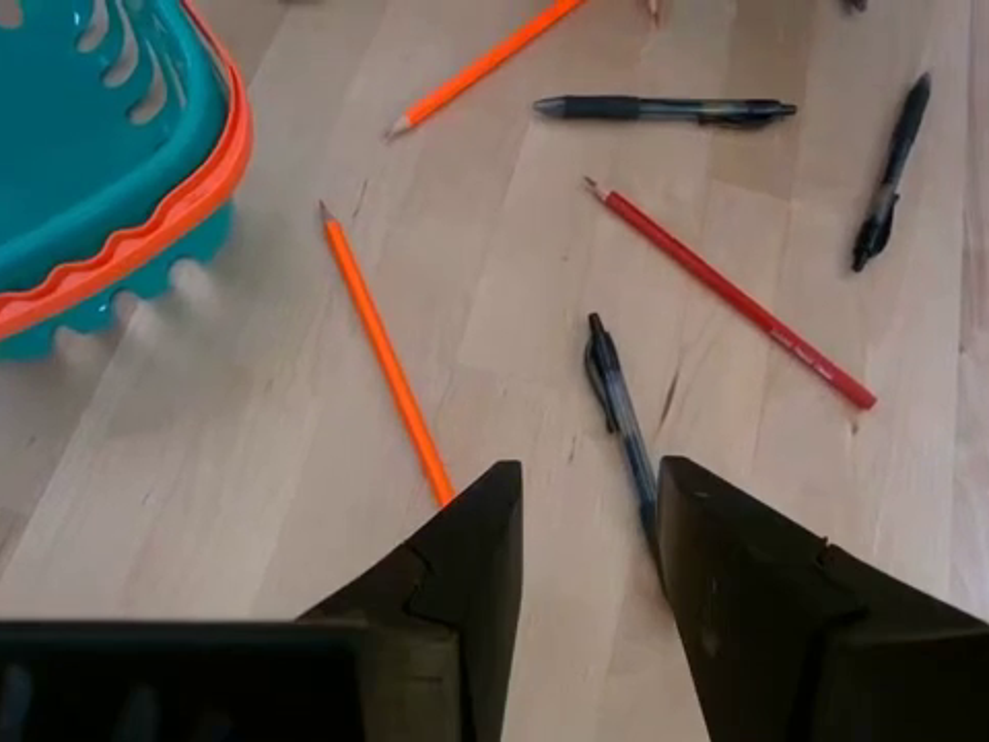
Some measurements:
### Which word wrongly describes where the red pencil located at column 804, row 351 is relative to the orange pencil located at column 433, row 466, right or left?
left

### In the horizontal range covered by the red pencil located at column 804, row 351 and the orange pencil located at column 433, row 466, is the orange pencil located at column 433, row 466 at the right or left end?
left

